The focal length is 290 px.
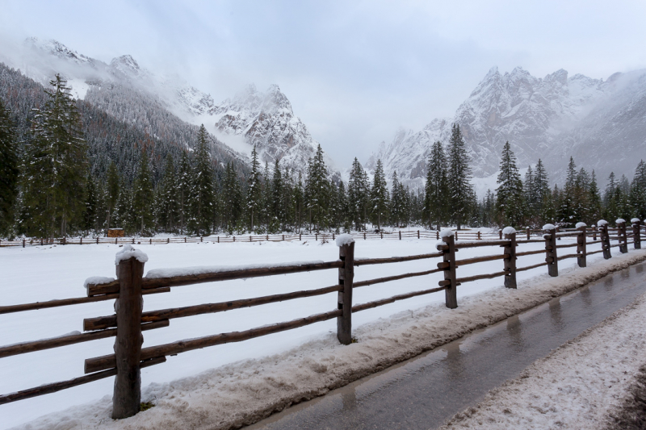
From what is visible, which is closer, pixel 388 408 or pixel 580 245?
pixel 388 408

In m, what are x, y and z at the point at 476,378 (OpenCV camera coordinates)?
(1.73, 1.84, 3.27)

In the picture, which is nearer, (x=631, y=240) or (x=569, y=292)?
(x=569, y=292)

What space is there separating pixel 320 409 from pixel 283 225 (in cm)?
6082

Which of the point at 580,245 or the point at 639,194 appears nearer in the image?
the point at 580,245

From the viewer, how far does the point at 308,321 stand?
379 cm

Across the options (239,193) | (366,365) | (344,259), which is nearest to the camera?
(366,365)

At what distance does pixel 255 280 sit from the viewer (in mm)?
11539

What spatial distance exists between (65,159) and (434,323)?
120 feet

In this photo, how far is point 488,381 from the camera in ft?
10.4

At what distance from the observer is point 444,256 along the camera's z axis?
6.00 m

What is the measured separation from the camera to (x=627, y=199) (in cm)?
5078

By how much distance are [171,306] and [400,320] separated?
5.98 metres

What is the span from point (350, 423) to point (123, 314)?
224cm

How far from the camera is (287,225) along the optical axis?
67.6 metres

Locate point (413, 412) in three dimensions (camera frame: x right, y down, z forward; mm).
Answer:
(840, 1846, 2715)

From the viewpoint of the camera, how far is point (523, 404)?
8.77 feet

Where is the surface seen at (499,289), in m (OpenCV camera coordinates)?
(4.40, 1.85, 7.25)

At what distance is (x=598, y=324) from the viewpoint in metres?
4.64

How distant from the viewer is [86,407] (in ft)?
8.68

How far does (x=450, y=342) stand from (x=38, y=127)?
38718mm

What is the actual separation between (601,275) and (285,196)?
57.3 m

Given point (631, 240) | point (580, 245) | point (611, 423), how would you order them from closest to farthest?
point (611, 423) < point (580, 245) < point (631, 240)
